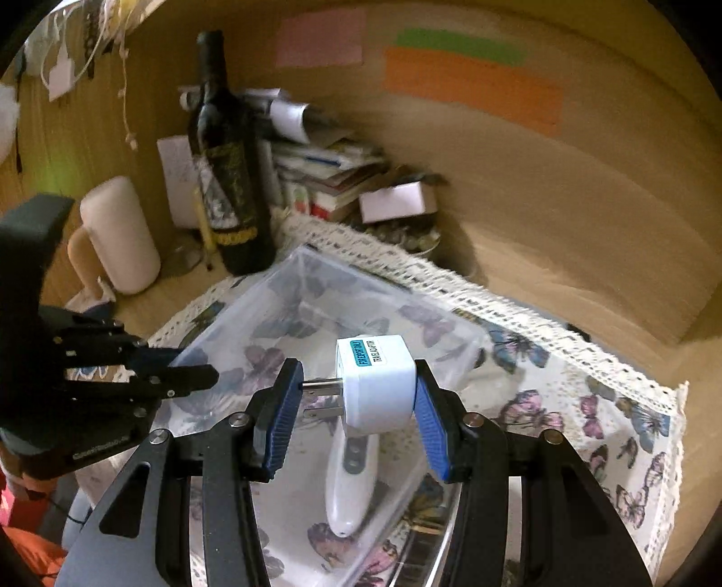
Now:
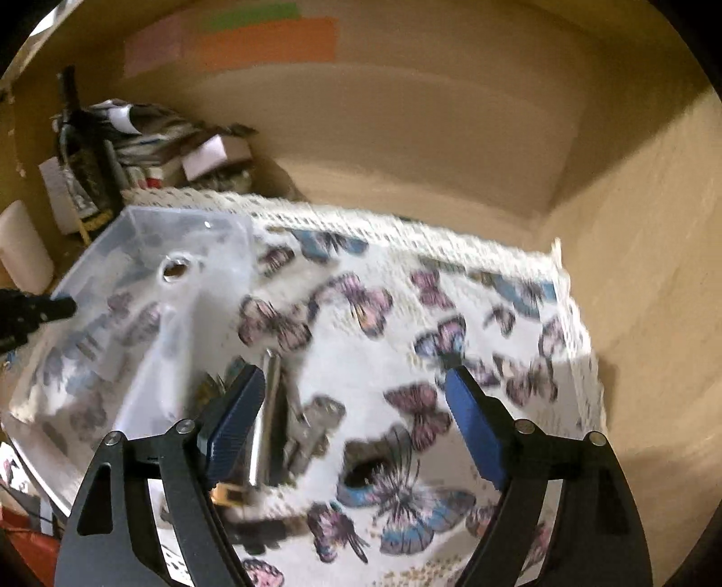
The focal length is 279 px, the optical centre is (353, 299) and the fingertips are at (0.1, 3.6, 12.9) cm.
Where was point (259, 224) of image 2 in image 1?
[446, 304]
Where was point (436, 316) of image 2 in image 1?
[590, 445]
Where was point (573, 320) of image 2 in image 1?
[676, 461]
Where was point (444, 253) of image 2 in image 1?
[604, 375]
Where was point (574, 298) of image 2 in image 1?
[683, 442]
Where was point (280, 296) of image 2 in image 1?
[474, 407]
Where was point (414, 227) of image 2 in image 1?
[588, 344]
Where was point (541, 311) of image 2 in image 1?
[655, 443]
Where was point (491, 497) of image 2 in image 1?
out of view
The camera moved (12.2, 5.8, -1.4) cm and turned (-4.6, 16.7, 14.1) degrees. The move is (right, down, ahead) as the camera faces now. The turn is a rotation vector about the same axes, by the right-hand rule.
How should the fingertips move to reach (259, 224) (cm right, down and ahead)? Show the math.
Same point in image 1: (446, 304)
Lens distortion: too large to triangulate
Depth by eye ≈ 31.9 cm
Right of the camera ≈ -11.5 cm
Down from the camera ≈ -9.1 cm
From the fingertips = (right, down, depth) − fingertips = (-11.5, -9.1, 31.9) − (0.1, 3.6, 12.9) = (-11.6, -12.7, 19.0) cm
Between the fingers? no
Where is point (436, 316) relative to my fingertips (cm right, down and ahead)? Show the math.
Same point in image 1: (590, 445)
Lens distortion: too large to triangulate
Depth by eye ≈ 25.5 cm
Right of the camera ≈ 7.8 cm
Down from the camera ≈ 1.6 cm
From the fingertips = (right, down, depth) − fingertips = (7.8, 1.6, 25.5) − (0.1, 3.6, 12.9) = (7.7, -2.0, 12.6) cm
Between the fingers? no
